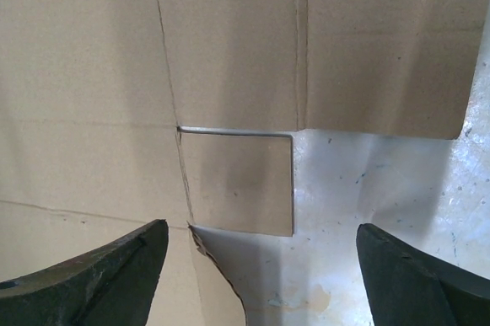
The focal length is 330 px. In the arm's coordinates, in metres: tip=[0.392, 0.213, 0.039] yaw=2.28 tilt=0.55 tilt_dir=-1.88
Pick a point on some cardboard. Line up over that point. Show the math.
Cardboard: at (239, 175)
Spot straight below the gripper: (271, 210)
Offset right in the picture ≈ -0.018 m
Offset up in the picture ≈ 0.016 m
Picture right, in the arm's axes = (cos(yaw), sin(yaw)) = (cos(2.28), sin(2.28)) = (-0.651, 0.759)
Picture up, in the arm's axes = (-sin(yaw), cos(yaw)) = (-0.759, -0.651)
Move = offset right · picture right + offset up · picture up = -0.018 · (-0.651, 0.759) + 0.016 · (-0.759, -0.651) = (0.000, -0.024) m
Target = tip + move = (0.392, 0.213) + (0.000, -0.024) = (0.392, 0.189) m
Distance to move = √(0.000² + (-0.024)²) = 0.024 m
Lined up before moving (within 0.02 m)? 0.024 ≥ 0.02, so no
